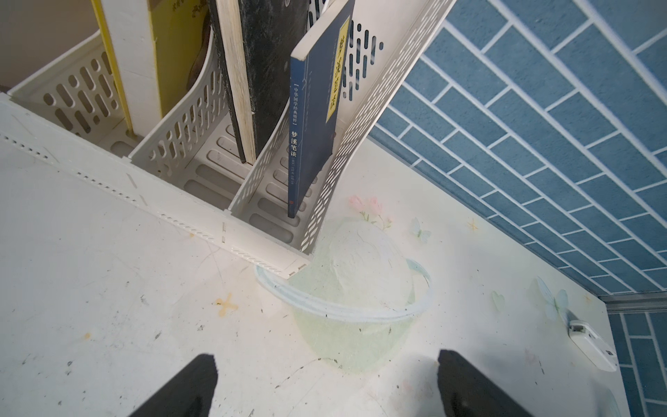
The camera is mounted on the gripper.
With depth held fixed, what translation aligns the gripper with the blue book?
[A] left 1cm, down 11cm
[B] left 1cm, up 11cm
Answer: B
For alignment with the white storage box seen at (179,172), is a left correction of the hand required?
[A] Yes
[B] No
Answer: A
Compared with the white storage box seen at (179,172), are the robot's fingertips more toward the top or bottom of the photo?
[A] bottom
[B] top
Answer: A
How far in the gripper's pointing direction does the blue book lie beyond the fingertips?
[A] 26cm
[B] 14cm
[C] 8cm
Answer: B
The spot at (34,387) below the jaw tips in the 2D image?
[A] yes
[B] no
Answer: A
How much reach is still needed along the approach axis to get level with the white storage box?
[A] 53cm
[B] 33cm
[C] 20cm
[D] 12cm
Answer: C
